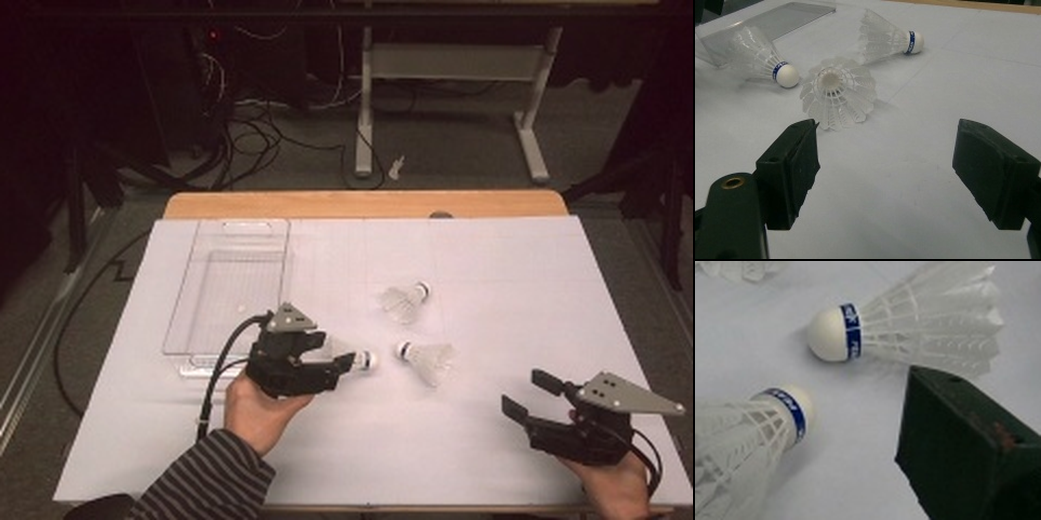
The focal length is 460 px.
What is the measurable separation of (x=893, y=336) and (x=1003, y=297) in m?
0.117

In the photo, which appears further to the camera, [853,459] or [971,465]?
[853,459]

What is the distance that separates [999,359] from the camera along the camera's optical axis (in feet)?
0.900

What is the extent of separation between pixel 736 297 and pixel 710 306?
0.015 meters

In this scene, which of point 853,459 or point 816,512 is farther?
point 853,459

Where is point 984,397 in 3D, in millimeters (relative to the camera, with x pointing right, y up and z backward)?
(23, -2, -102)

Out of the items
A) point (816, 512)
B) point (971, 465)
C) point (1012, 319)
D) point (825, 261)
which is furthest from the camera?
point (1012, 319)

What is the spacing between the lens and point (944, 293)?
0.213 m

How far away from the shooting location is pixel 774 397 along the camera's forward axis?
175 millimetres

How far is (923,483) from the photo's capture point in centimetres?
10.6

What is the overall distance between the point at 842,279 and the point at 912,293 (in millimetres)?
64

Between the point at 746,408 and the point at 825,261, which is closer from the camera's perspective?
the point at 746,408

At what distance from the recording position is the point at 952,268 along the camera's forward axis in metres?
0.217

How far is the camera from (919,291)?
0.216m

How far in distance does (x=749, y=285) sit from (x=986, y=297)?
0.115 m

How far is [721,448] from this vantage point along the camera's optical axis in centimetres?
13.8

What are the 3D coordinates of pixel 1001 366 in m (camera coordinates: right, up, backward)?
(0.070, 0.012, -0.272)

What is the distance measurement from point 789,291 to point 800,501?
0.385ft

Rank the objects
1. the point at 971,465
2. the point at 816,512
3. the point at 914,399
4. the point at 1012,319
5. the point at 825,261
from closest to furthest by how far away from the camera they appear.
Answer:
the point at 971,465, the point at 914,399, the point at 816,512, the point at 825,261, the point at 1012,319

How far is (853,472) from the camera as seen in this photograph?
200 mm

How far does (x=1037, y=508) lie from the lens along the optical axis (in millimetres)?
86

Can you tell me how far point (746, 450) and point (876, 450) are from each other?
0.080 meters

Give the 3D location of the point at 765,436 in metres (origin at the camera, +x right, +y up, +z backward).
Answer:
(-0.034, -0.015, -0.153)
